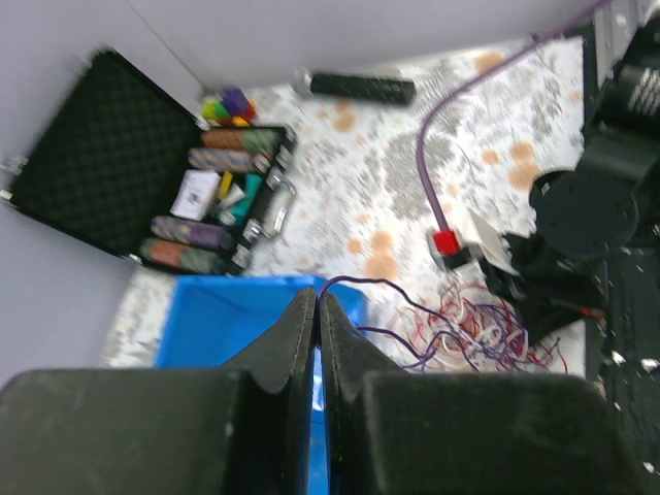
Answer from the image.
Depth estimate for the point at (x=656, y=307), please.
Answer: 40.7 cm
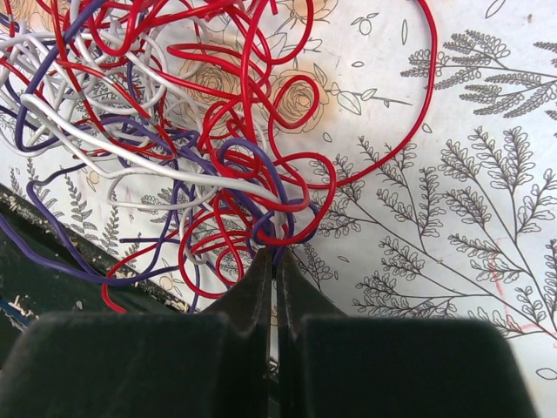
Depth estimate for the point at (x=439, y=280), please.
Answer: 13.1 cm
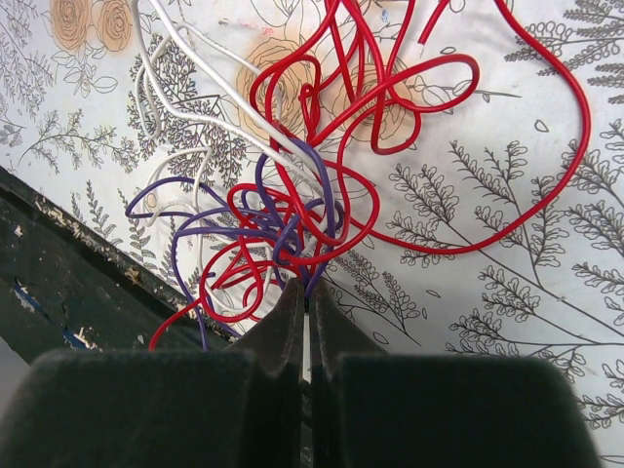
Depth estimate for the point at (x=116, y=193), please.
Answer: 21.0 cm
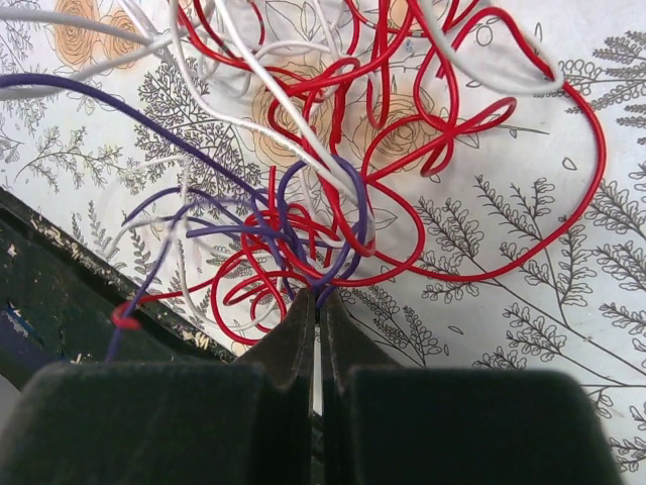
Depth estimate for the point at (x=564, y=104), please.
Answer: 10.9 cm
